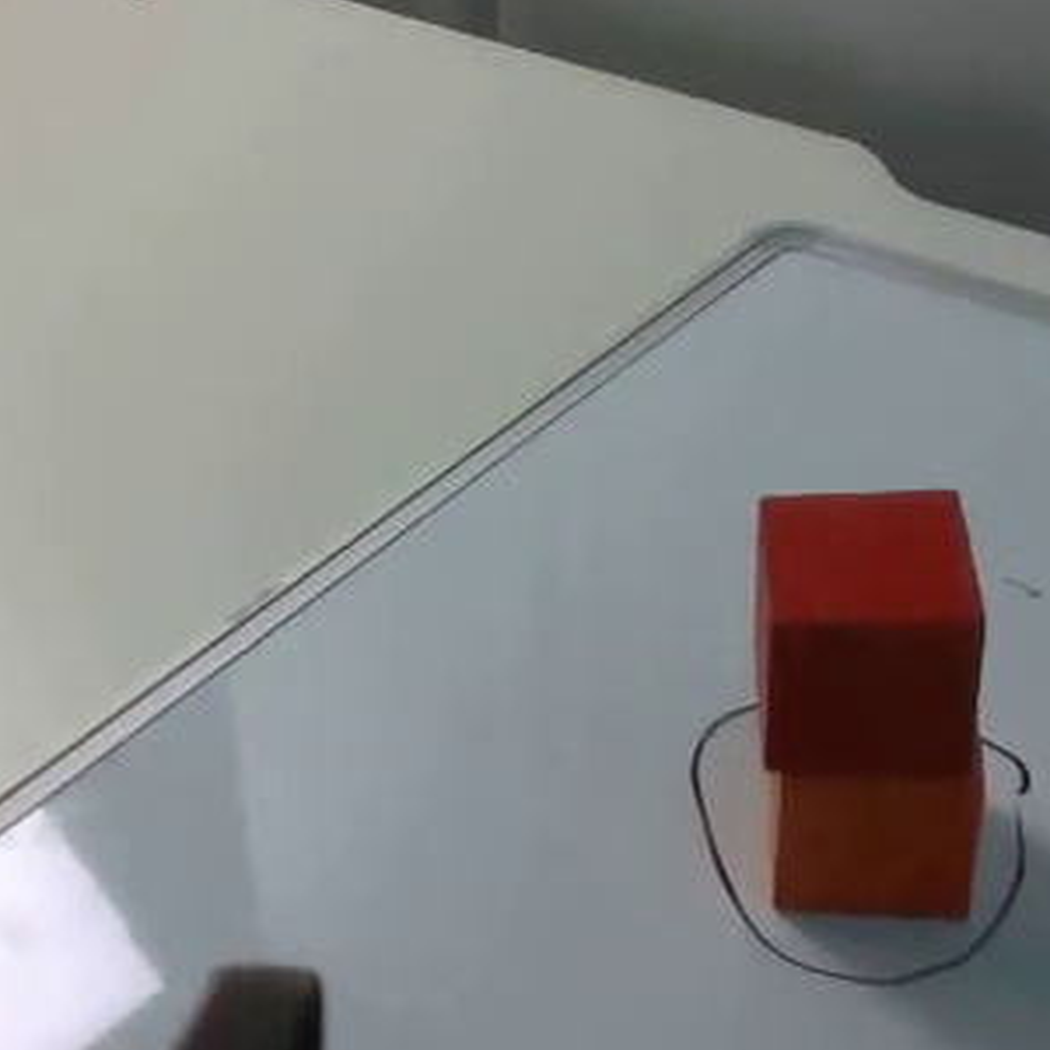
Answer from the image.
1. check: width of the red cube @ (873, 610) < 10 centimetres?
Yep.
